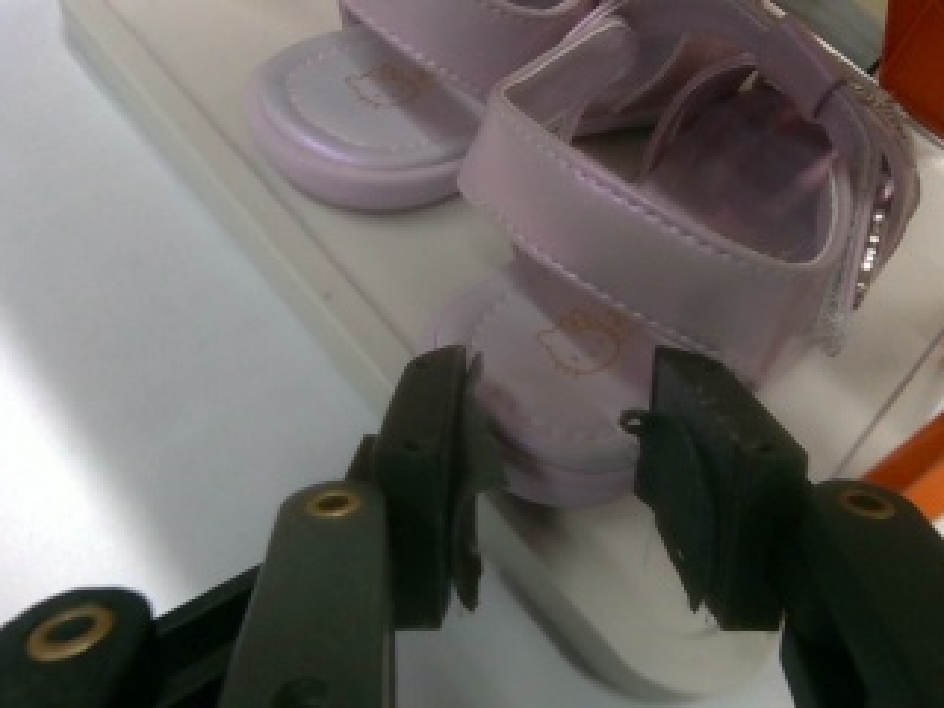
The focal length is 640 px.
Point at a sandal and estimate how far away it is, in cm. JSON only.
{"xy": [712, 246], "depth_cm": 8.3}
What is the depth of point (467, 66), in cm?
11.4
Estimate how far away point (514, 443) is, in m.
0.10
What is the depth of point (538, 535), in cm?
12.2
